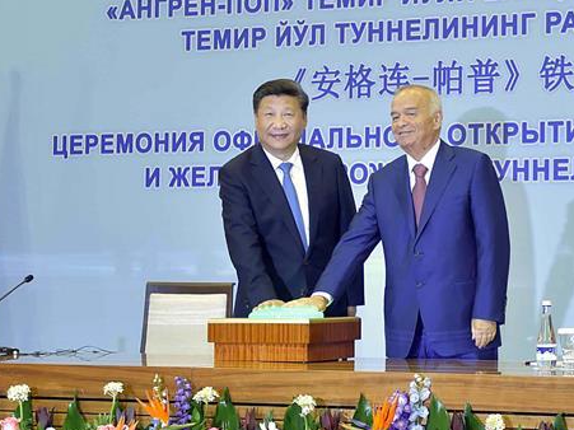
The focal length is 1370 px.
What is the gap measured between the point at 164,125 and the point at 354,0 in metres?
1.03

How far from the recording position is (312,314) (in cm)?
309

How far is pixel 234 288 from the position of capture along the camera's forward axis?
5612 millimetres

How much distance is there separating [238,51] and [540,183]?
1470mm

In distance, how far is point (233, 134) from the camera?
19.8ft

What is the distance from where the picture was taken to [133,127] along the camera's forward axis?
20.4ft

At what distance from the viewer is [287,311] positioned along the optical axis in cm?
312

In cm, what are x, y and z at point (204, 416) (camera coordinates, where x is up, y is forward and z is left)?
(-41, 283, 17)

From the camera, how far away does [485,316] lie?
12.8ft

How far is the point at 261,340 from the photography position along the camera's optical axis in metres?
3.03

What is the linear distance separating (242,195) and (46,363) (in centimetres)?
146

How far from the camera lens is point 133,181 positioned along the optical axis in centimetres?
622

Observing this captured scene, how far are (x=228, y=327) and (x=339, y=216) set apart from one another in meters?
1.52

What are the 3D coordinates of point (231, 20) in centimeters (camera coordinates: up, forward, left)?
(86, 607, 25)

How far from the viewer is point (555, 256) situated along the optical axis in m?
5.54

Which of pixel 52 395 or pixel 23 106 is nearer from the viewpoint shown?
pixel 52 395

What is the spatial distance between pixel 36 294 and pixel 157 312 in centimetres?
136

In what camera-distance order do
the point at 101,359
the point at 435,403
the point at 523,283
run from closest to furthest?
the point at 435,403 → the point at 101,359 → the point at 523,283

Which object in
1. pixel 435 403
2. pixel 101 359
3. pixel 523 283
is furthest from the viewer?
pixel 523 283

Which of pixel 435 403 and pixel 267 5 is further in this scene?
pixel 267 5

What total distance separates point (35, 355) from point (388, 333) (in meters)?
1.14

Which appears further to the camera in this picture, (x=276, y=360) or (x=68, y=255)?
(x=68, y=255)

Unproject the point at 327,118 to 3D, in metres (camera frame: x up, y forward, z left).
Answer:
(0.41, 5.90, -0.18)
